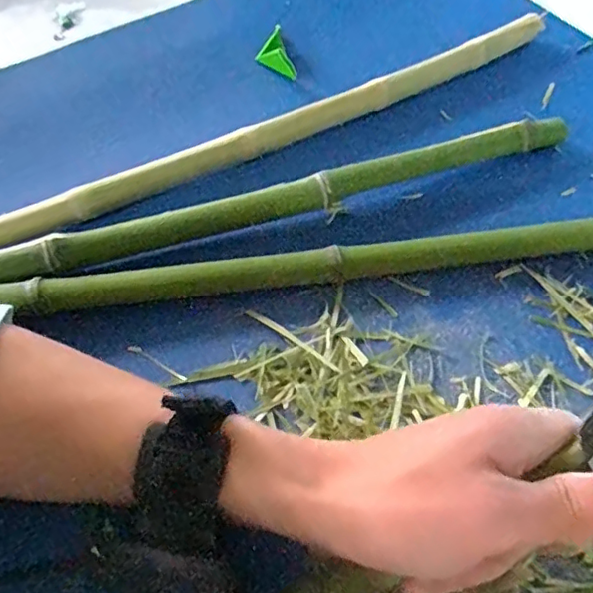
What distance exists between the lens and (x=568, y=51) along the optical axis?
0.479 metres

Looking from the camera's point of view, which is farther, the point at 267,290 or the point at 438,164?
the point at 438,164

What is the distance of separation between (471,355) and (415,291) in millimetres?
53

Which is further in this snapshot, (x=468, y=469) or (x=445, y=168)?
(x=445, y=168)

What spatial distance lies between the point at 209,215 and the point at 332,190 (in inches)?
3.25

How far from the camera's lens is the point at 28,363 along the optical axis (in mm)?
251

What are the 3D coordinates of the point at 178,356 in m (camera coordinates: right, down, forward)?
(-0.070, 0.036, 0.336)

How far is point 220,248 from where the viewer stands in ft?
1.238

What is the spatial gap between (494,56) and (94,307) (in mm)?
377

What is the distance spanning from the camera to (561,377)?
1.079ft

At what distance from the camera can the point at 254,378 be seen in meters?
0.324

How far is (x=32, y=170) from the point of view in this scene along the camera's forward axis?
1.422 ft

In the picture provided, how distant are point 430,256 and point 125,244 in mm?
192

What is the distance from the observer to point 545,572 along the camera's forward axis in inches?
10.72

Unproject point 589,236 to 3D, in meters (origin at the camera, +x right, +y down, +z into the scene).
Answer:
(0.190, -0.039, 0.367)

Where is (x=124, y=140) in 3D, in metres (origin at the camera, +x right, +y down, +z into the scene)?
(-0.141, -0.128, 0.465)

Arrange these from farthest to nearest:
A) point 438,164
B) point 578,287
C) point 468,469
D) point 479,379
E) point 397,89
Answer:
1. point 397,89
2. point 438,164
3. point 578,287
4. point 479,379
5. point 468,469

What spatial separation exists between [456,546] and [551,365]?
15.8 cm

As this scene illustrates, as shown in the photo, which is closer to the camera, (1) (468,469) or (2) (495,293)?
(1) (468,469)

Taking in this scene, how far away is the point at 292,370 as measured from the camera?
0.325 metres

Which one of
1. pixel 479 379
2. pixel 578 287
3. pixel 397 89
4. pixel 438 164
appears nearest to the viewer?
pixel 479 379

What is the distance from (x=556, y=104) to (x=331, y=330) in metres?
0.282

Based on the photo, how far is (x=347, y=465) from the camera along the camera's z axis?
235 millimetres
